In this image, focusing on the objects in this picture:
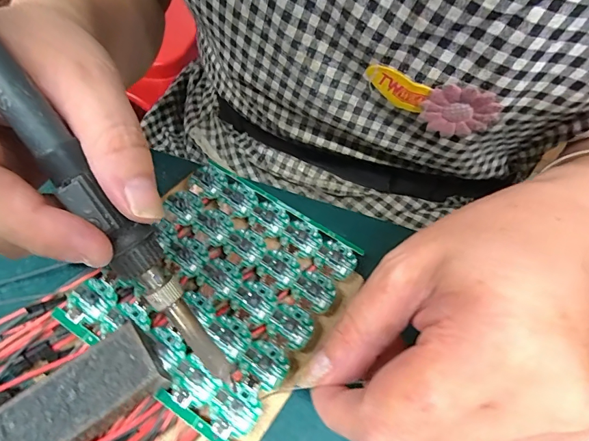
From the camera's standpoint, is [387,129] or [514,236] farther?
[387,129]

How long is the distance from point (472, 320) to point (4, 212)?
0.134m

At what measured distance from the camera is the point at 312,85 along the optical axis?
0.784 ft

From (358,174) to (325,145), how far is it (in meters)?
0.055

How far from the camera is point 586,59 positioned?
187 millimetres

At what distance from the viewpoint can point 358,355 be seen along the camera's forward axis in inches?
5.75

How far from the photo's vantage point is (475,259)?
12.5 cm

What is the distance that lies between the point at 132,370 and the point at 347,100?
0.186 metres

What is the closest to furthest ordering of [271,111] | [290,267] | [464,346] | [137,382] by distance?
[464,346], [137,382], [290,267], [271,111]

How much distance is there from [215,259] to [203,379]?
0.060 m

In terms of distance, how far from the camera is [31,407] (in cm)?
15.5

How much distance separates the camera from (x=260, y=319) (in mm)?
197

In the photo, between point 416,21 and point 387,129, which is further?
point 387,129

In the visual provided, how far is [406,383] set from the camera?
114mm

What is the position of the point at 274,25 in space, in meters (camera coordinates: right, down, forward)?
(-0.011, -0.106, 0.222)

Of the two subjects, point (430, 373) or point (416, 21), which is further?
point (416, 21)

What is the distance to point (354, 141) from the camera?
0.289 metres

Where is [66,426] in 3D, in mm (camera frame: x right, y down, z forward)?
(-88, 80, 151)

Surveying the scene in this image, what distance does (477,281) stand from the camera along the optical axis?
11.8 cm

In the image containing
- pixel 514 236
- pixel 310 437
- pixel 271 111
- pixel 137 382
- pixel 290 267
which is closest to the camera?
pixel 514 236

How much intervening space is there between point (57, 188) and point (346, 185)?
0.228 metres

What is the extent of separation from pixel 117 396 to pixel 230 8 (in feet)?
0.680

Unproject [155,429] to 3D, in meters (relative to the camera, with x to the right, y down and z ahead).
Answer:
(-0.061, 0.092, 0.173)
